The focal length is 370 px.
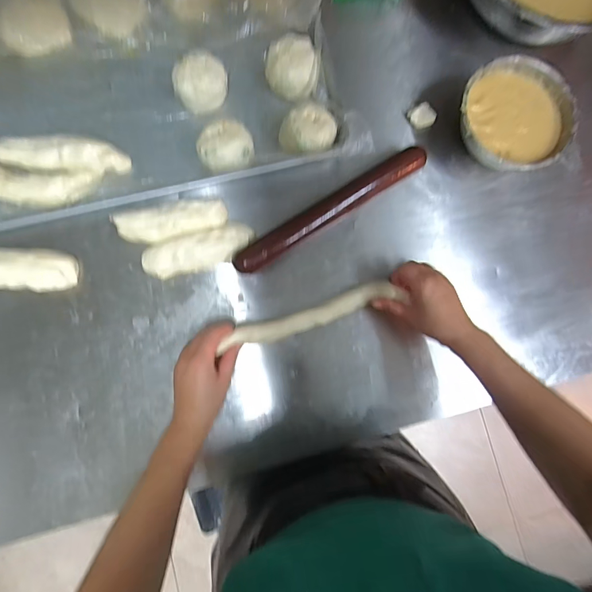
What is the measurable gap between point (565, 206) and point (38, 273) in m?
0.803

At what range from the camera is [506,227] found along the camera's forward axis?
58.9 centimetres

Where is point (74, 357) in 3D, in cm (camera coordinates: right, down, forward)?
(-30.6, 8.5, 50.8)

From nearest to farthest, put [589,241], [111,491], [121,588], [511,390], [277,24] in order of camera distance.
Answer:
1. [121,588]
2. [511,390]
3. [111,491]
4. [277,24]
5. [589,241]

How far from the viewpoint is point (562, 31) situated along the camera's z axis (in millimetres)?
569

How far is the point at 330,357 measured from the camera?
21.07 inches

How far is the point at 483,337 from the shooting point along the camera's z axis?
0.447m

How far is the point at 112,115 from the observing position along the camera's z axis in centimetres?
55.7

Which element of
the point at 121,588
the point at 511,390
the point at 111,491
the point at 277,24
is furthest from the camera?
the point at 277,24

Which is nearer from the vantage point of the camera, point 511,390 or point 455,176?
point 511,390

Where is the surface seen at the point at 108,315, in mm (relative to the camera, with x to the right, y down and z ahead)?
(-264, 28, 518)

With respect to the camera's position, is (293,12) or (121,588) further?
(293,12)

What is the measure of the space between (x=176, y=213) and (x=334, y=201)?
22.5 centimetres

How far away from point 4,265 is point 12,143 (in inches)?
6.96

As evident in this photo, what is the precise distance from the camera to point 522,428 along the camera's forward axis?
400 mm

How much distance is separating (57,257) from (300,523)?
45.4 cm

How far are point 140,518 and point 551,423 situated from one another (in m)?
0.421

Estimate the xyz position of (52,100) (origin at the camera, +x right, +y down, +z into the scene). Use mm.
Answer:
(-362, -291, 547)

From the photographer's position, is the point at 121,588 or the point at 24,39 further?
the point at 24,39

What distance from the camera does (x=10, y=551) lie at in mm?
1150

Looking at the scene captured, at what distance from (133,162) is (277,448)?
1.542 feet

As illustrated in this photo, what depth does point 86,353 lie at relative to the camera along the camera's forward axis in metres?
0.509

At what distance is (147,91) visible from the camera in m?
0.565
